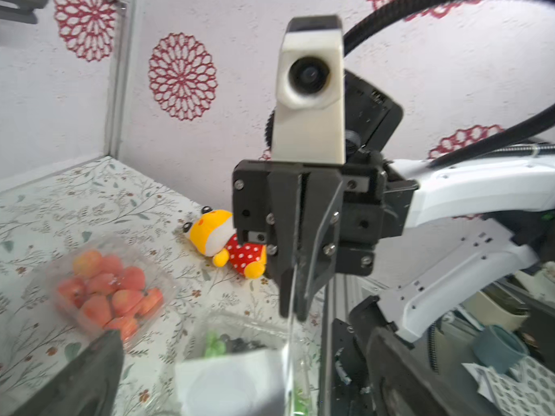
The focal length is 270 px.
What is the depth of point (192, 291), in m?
0.508
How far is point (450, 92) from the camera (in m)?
0.541
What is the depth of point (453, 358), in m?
0.596
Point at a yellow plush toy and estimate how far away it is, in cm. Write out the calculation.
Position in the image: (210, 233)
Edges: (200, 217), (260, 276)
Size in the image = √((260 − 200)² + (276 − 217)²) = 84 px
Real size ≈ 17.6 cm
Depth = focal length × real size ÷ size in the image = 270 × 17.6 ÷ 84 = 56.6 cm
